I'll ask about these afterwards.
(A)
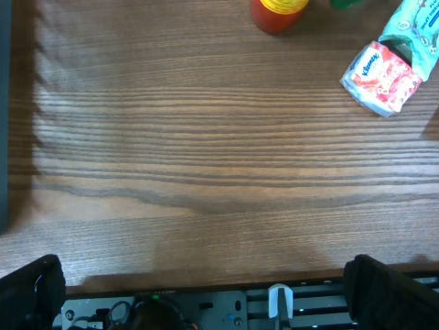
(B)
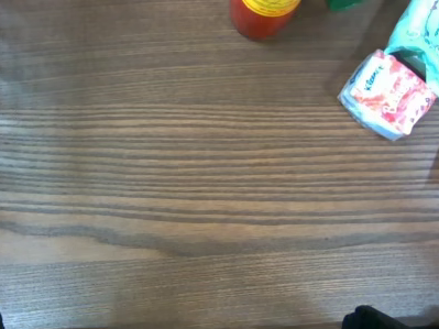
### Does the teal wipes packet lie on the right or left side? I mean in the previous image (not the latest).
right

